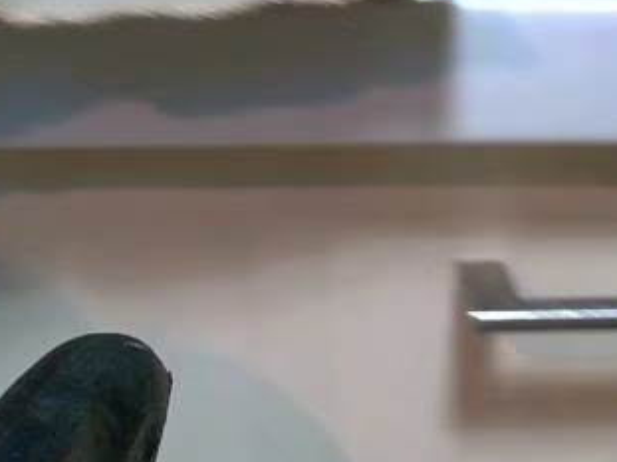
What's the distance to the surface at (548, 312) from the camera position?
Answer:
About 22.4 cm
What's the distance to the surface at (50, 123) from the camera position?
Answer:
About 20.5 cm
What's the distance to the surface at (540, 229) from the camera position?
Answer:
About 23.3 cm
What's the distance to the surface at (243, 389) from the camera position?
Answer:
About 26.1 cm
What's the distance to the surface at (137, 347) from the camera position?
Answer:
About 9.5 cm
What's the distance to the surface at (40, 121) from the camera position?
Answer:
About 20.4 cm
